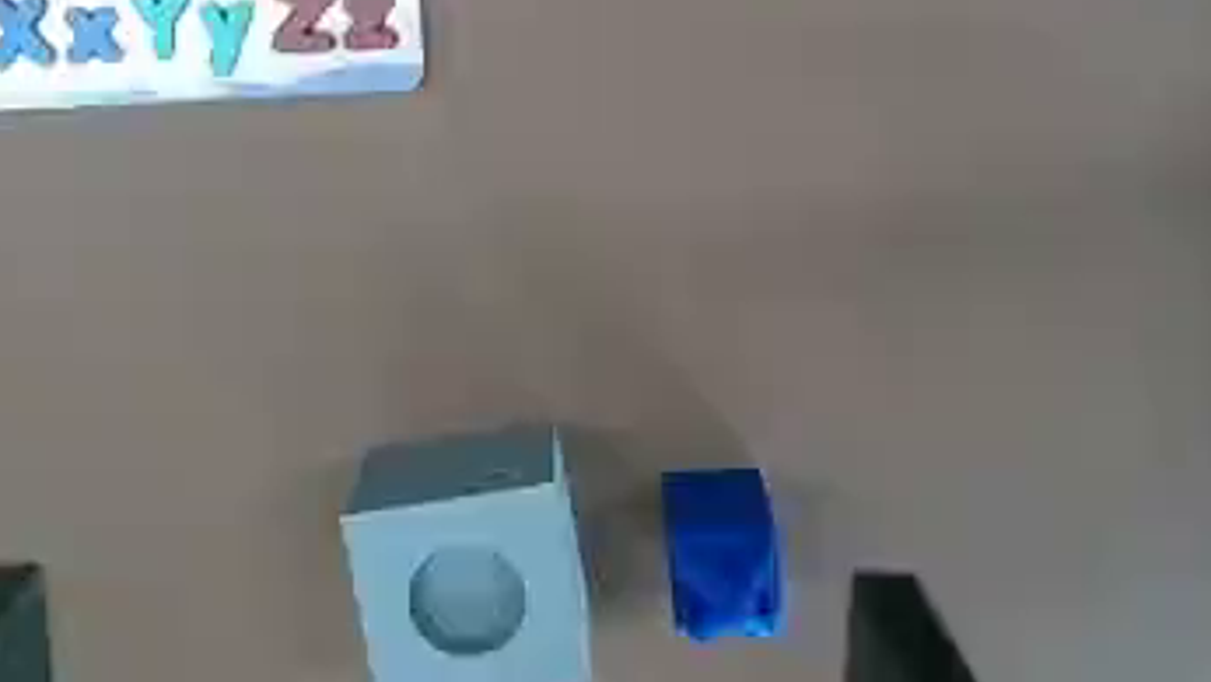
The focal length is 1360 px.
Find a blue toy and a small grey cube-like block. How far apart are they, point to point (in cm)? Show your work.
Blue toy: pixel (719, 526), depth ≈ 57.4 cm
Small grey cube-like block: pixel (463, 550), depth ≈ 57.3 cm
Gap across the image ≈ 10.8 cm
Depth gap = 57.4 − 57.3 = 0.1 cm
Distance = √(gap across the image² + depth gap²) = √(10.8² + 0.1²) = 10.8 cm
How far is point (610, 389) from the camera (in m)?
0.633
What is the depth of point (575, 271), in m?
0.626
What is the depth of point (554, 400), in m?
0.634
